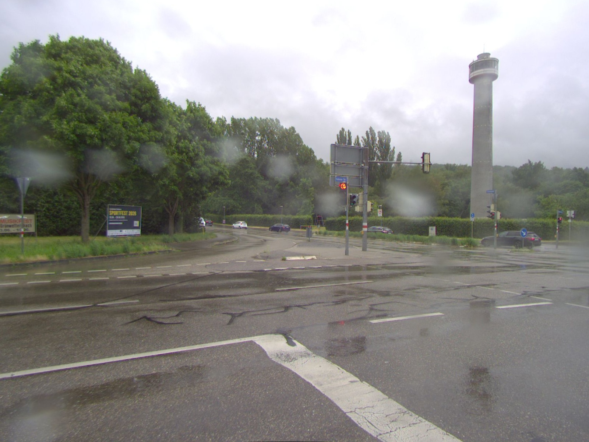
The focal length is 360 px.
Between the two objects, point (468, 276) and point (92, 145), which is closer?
point (468, 276)

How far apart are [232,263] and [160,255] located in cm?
811

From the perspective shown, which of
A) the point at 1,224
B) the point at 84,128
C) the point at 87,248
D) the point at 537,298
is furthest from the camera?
the point at 1,224

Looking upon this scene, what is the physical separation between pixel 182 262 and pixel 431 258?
34.5ft

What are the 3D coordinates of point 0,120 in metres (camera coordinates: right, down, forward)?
(-15.01, -4.92, 18.43)

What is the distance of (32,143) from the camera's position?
17.0 metres

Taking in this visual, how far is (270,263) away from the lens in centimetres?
1333

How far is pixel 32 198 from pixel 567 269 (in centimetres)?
4280

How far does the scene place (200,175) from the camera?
96.4ft

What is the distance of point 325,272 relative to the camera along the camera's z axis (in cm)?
1113

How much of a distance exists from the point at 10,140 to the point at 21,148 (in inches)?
102

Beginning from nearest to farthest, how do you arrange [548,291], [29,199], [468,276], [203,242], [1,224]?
[548,291] < [468,276] < [1,224] < [203,242] < [29,199]

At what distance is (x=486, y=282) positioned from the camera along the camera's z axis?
928 cm

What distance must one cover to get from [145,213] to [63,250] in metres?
31.3

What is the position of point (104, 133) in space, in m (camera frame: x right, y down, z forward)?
(-9.65, -4.25, 18.35)

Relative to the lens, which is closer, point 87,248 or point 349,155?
point 87,248

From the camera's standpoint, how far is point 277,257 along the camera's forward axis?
49.0 feet

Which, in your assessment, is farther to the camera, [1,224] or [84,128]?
[1,224]

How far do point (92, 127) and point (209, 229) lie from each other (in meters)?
20.2

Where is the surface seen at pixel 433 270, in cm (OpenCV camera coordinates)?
(441, 152, 1149)

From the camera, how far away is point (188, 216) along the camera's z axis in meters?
47.0

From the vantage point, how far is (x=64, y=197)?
38320mm

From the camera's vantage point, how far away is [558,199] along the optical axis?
70636 millimetres
